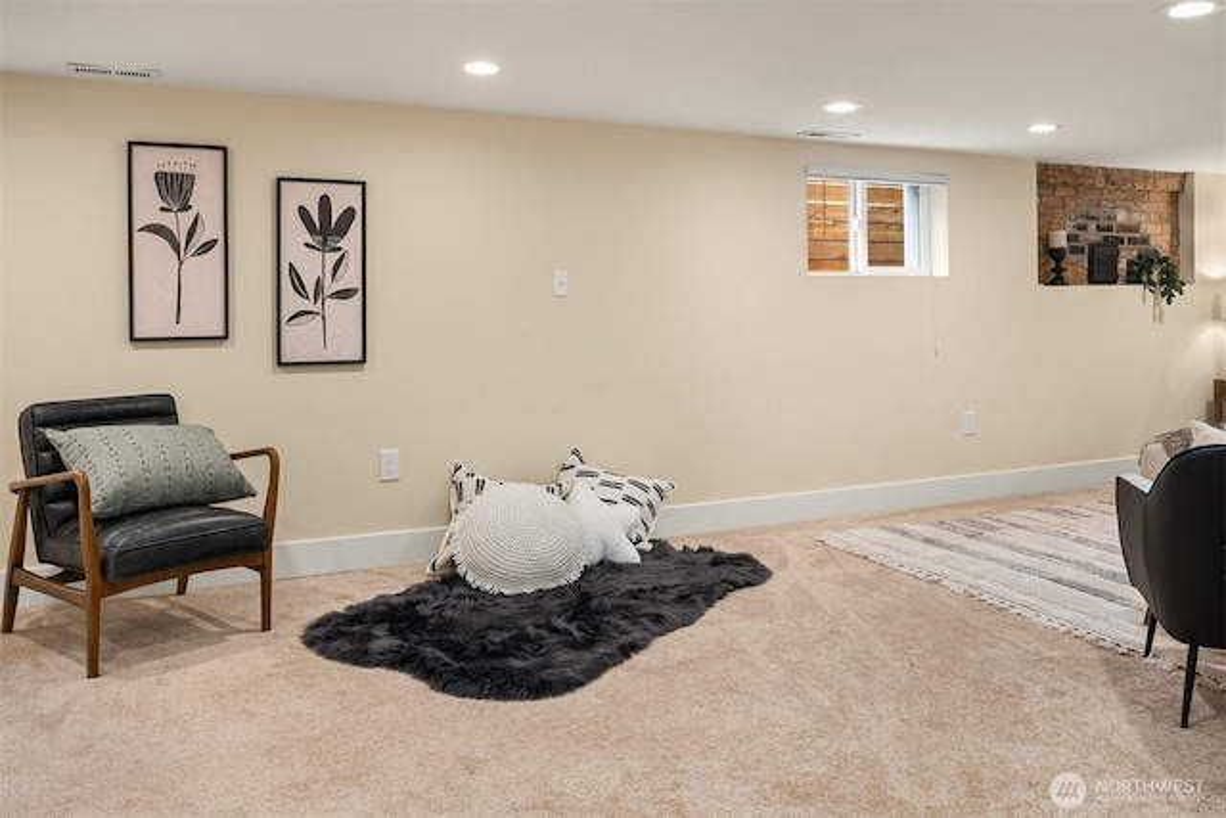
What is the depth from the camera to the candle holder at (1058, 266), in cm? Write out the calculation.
Edge pixels: (1056, 248), (1058, 286)
True size across the view ≈ 23.6 cm
Size in pixels = √((1058 - 1056)² + (286 - 248)²) = 38 px
Focal length ≈ 1020 px
Depth = focal length × true size / size in pixels = 1020 × 23.6 / 38 = 633.5 cm
